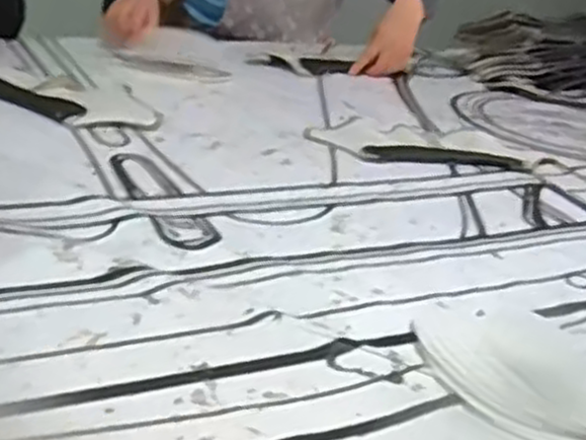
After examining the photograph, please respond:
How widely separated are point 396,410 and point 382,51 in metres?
1.03

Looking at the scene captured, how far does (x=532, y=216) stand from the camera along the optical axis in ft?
3.13

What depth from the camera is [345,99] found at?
129.9 centimetres

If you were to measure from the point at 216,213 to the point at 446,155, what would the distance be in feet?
1.35

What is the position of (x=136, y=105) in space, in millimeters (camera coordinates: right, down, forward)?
(-214, -155, 1095)

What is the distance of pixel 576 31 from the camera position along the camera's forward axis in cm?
154.9

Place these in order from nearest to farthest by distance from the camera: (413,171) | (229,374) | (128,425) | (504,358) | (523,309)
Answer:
(128,425) < (229,374) < (504,358) < (523,309) < (413,171)

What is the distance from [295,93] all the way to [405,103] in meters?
0.19

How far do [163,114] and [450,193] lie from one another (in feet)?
1.38

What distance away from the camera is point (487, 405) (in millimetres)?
590

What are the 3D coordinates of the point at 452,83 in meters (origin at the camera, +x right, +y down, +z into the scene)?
(0.306, -0.260, 1.529)

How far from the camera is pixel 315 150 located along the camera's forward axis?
3.462ft

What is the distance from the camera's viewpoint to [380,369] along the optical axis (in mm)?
616

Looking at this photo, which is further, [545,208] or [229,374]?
[545,208]

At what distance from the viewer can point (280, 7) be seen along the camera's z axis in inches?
68.61

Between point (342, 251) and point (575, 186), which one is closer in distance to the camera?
point (342, 251)

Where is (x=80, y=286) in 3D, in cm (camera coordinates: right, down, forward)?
(-17.6, 5.5, 66.0)

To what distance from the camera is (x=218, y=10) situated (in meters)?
1.72

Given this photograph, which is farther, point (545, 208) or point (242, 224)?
point (545, 208)

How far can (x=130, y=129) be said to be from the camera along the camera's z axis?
1.04 metres

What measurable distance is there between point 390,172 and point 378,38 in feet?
1.80

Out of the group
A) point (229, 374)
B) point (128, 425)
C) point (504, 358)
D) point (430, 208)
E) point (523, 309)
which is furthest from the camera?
point (430, 208)

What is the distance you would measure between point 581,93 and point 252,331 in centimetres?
106.3
